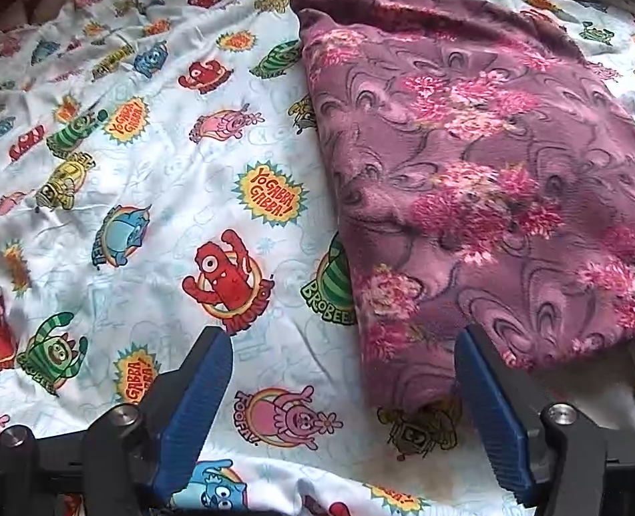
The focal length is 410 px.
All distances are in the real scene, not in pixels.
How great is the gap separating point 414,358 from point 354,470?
0.060 metres

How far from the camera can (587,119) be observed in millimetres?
205

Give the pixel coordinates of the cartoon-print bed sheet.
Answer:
(95, 203)

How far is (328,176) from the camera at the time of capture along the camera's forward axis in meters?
0.225

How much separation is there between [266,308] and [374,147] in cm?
9.8

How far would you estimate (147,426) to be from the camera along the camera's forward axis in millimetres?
76

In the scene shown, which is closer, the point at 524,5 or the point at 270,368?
the point at 270,368

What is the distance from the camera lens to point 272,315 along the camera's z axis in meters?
0.194

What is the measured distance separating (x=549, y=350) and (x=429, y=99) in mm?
154

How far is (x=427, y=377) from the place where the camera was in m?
0.154

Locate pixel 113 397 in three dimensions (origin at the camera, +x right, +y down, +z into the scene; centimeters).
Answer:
(-10.7, 7.3, 18.7)

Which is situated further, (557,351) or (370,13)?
(370,13)

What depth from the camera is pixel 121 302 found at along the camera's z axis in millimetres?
204

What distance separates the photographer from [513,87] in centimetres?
22.5

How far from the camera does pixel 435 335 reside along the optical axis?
161 millimetres

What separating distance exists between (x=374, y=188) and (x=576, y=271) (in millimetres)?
106

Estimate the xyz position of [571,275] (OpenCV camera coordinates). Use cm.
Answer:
(11.9, 1.0, 16.6)

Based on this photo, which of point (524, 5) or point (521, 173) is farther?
point (524, 5)
